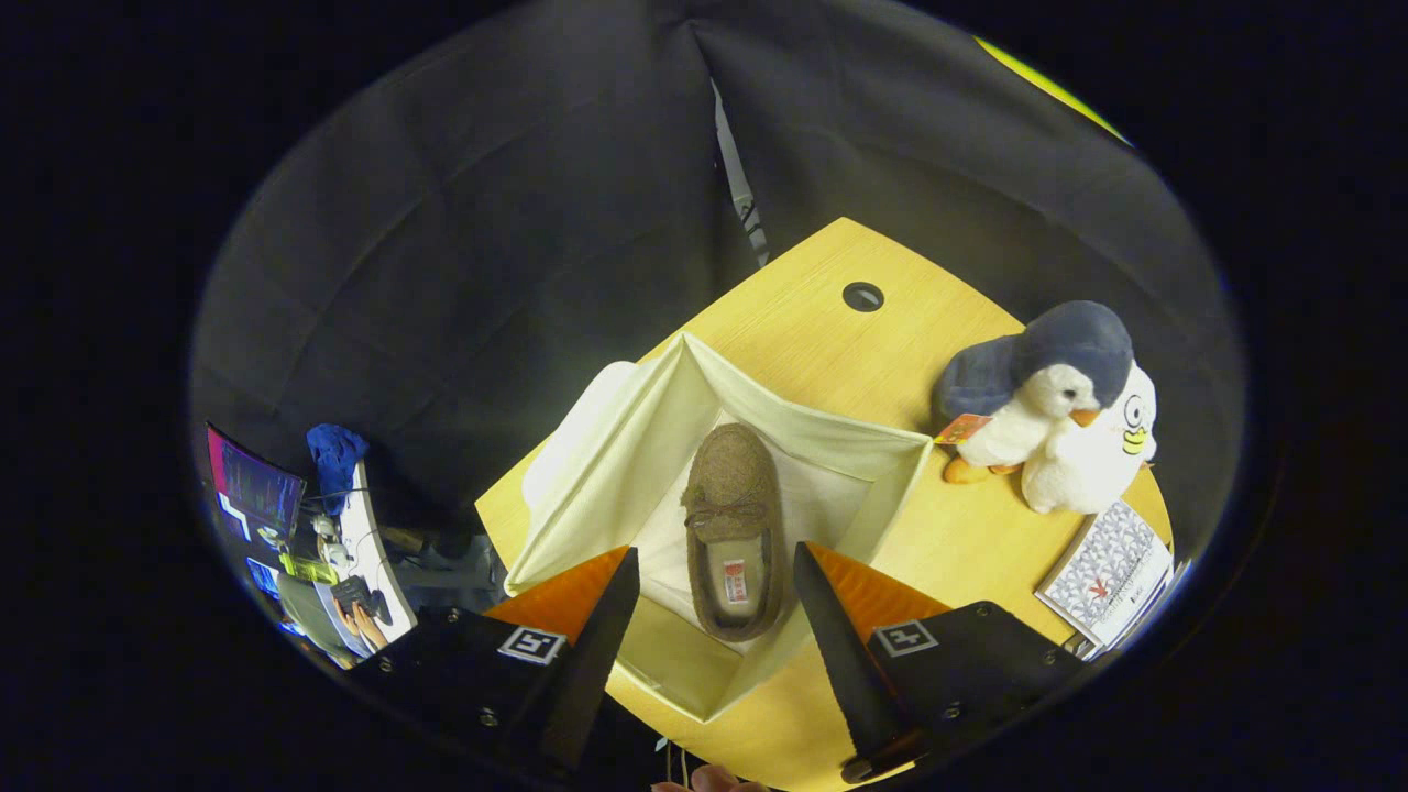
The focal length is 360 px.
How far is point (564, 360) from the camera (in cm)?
80.1
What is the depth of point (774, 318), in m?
0.452
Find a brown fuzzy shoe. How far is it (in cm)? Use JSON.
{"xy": [730, 498], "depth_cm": 31.4}
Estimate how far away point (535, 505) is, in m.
0.416
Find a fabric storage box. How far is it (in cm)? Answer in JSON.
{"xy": [603, 482], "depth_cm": 24.8}
